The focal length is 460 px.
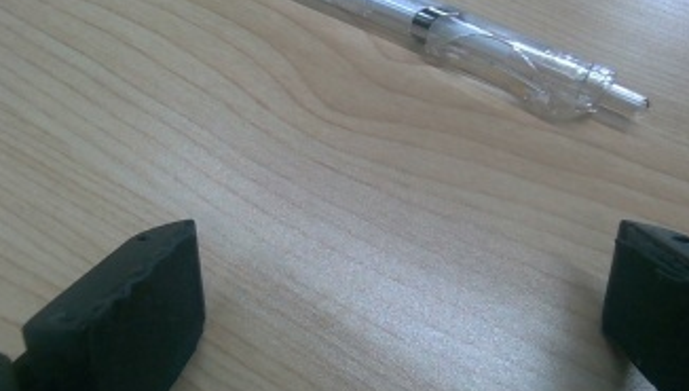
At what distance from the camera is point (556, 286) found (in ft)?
0.332

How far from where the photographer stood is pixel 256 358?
95 millimetres

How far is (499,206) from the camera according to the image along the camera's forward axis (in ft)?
0.365

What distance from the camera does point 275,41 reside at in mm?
142

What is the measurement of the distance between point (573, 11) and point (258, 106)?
10.3 centimetres

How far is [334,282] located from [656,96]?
0.342ft

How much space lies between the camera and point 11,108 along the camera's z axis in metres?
0.132

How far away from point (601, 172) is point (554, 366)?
0.170 ft

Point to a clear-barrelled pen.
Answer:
[444,34]

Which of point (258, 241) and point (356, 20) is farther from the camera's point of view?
point (356, 20)

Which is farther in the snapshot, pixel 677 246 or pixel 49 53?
pixel 49 53

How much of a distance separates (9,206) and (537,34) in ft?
0.502

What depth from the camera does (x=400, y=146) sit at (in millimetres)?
121

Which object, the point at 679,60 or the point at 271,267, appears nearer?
the point at 271,267

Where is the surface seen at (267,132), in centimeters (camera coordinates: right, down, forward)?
(-2.1, -1.7, 12.5)

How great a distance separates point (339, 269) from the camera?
10.5 centimetres

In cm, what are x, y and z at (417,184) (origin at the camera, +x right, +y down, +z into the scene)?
(1.8, -0.3, 11.5)

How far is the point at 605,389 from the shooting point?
3.56 inches
